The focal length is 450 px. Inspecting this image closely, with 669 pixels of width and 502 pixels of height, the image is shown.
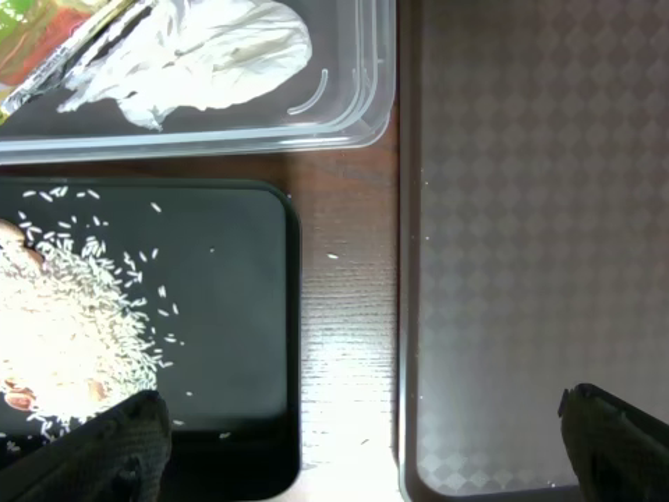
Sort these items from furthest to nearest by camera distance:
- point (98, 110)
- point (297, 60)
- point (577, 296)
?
point (577, 296) > point (98, 110) > point (297, 60)

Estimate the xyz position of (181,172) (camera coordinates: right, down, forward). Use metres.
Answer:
(-0.084, -0.044, 0.257)

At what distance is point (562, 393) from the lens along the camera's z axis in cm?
30.4

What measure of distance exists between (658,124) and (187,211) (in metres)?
0.29

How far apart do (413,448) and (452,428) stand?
0.03 metres

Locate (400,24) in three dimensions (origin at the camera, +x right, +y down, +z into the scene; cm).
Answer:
(3.6, -12.2, 24.2)

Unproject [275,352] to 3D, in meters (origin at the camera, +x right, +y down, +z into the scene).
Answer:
(-0.036, 0.063, 0.284)

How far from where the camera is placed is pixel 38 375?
0.28 m

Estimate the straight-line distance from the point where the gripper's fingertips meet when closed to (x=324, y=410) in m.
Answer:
0.22

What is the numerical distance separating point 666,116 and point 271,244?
9.93 inches

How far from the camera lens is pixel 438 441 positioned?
1.006 feet

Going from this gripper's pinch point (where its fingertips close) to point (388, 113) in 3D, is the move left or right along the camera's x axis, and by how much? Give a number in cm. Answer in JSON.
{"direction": "right", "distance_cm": 2.5}

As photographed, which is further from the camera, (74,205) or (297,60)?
(74,205)

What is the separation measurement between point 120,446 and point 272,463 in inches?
8.95

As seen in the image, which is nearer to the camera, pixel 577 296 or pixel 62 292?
pixel 62 292

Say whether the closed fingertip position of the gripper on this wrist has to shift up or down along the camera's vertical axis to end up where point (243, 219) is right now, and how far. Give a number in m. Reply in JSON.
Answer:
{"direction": "up", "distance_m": 0.052}

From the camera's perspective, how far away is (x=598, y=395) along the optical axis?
79mm

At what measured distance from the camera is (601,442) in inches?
2.87

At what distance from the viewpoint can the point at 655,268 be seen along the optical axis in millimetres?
286

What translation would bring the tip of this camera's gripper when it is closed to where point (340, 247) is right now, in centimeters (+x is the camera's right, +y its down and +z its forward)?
(-0.1, -3.6, 17.8)

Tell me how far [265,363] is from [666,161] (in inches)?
11.06

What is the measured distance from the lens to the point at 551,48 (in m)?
0.25

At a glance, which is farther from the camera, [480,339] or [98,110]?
[480,339]

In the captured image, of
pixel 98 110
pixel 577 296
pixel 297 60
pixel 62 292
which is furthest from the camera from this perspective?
pixel 577 296

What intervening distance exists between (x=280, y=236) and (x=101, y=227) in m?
0.10

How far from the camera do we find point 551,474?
0.32 m

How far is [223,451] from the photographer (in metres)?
0.30
